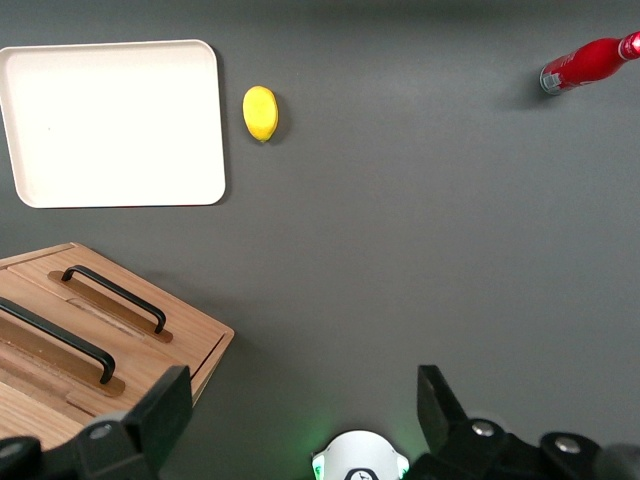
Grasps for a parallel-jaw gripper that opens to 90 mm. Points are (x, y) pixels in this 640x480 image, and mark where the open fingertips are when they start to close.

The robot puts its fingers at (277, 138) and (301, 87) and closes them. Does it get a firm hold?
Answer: No

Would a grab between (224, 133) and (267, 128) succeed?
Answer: No

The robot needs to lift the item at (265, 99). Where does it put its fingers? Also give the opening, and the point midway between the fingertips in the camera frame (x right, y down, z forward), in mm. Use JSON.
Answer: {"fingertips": [[242, 116], [285, 113]], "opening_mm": 72, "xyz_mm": [-102, -208, 638]}

